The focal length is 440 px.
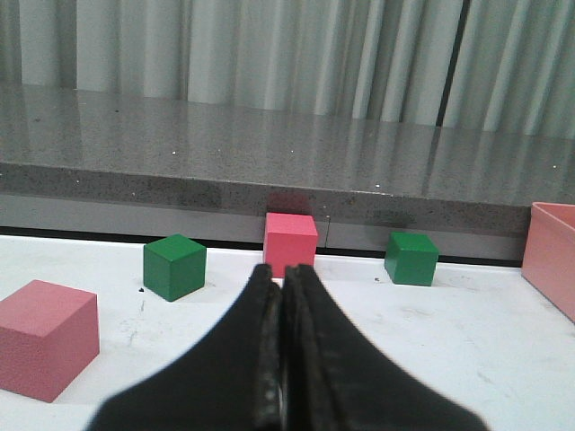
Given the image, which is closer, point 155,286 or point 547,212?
point 155,286

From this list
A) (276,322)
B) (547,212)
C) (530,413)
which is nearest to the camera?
(276,322)

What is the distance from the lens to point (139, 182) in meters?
0.558

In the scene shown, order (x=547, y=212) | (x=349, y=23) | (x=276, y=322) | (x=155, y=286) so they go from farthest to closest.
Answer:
1. (x=349, y=23)
2. (x=547, y=212)
3. (x=155, y=286)
4. (x=276, y=322)

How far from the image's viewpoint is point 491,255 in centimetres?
63.3

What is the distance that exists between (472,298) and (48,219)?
1.779 ft

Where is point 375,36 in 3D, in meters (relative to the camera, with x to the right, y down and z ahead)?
(0.219, -0.401, 1.116)

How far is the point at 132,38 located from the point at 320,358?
1.184 m

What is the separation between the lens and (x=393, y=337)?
0.449 metres

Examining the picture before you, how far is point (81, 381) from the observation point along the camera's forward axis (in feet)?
1.158

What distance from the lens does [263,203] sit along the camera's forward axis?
1.887 feet

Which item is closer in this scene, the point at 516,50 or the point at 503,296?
the point at 503,296

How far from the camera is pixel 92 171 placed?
1.800 ft

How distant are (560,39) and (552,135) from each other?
267 millimetres

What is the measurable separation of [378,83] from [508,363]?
0.890 meters

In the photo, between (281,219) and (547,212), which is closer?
(281,219)

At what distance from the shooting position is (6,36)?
1.093 metres

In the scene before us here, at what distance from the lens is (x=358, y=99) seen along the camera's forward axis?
1170 millimetres

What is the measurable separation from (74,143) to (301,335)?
65.3 cm

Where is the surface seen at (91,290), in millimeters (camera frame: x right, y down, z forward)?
(-209, 101, 472)

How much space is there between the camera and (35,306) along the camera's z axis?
13.39 inches

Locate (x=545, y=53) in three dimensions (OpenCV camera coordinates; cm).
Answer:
(67.4, -37.2, 116.3)

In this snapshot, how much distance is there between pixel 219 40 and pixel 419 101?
547 mm
